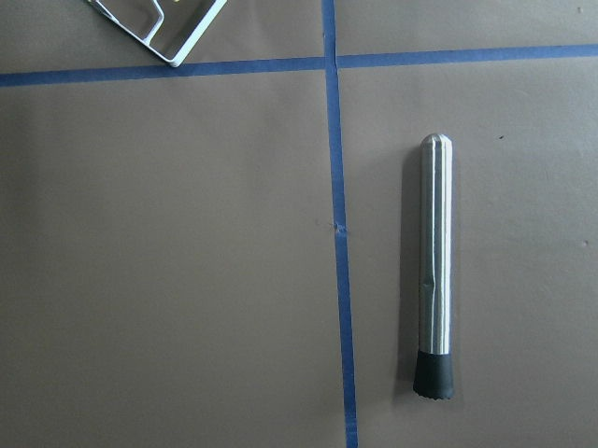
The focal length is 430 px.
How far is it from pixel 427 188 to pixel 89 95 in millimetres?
275

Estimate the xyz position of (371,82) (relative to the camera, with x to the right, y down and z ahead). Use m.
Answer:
(0.057, -0.115, 0.347)

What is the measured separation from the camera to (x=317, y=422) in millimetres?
362

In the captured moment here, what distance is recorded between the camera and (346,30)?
0.344 metres

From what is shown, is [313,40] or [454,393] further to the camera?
[454,393]

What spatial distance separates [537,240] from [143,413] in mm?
356

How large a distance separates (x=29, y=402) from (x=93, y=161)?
0.203 meters

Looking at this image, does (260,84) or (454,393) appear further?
(454,393)

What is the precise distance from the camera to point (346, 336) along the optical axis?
35.9 cm

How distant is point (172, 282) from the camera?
350mm

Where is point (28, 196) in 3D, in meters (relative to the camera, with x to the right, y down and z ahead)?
(-0.213, -0.024, 0.340)

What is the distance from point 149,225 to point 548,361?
352 mm

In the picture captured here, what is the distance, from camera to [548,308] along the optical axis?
1.199 ft

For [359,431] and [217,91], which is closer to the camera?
[217,91]

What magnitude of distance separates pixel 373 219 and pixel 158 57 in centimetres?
21.2

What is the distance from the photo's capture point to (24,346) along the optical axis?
0.347 metres

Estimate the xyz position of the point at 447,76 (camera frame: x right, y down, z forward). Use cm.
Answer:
(11.9, -12.1, 35.0)

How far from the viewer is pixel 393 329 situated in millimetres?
360

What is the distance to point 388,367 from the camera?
362 mm

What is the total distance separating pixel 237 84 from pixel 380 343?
0.788 feet

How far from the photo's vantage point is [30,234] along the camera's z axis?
34.2 cm
